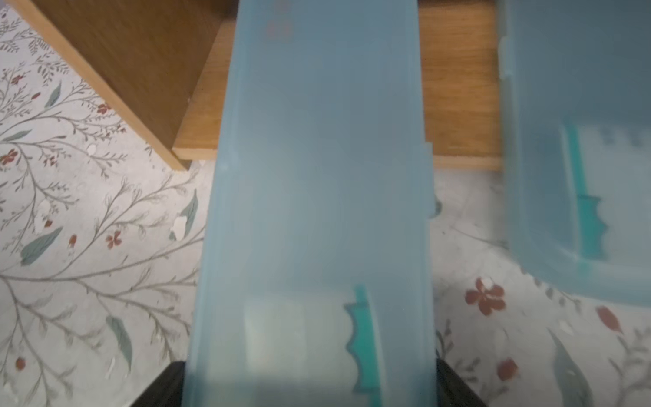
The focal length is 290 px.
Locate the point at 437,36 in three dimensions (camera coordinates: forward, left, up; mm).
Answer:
(200, -72, 101)

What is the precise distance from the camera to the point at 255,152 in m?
0.12

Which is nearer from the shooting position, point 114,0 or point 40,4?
point 40,4

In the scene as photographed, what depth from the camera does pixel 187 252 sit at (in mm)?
176

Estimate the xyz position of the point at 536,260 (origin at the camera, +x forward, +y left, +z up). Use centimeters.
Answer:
(12.0, -8.2, -2.1)

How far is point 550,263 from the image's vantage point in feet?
0.38

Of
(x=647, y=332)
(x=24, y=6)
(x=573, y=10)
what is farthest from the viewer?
(x=573, y=10)

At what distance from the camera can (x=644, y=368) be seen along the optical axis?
5.07 inches

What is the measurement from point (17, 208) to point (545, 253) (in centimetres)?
34.1

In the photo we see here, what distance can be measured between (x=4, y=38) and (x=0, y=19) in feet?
0.18

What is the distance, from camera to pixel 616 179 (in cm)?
12.4

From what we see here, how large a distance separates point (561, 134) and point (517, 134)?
16 mm

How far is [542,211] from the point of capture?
0.12 metres

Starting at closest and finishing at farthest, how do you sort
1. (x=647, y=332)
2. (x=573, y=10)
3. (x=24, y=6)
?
(x=24, y=6), (x=647, y=332), (x=573, y=10)

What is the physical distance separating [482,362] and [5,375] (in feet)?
0.85

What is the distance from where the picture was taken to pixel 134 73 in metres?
0.15

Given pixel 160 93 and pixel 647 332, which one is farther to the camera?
pixel 160 93

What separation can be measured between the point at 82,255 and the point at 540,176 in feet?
0.87

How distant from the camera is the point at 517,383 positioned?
5.14 inches

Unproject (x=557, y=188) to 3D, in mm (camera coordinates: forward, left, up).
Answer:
(126, -94, 5)

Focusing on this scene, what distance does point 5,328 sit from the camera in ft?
0.55

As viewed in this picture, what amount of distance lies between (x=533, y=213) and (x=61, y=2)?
0.21m

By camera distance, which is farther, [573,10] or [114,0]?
[573,10]
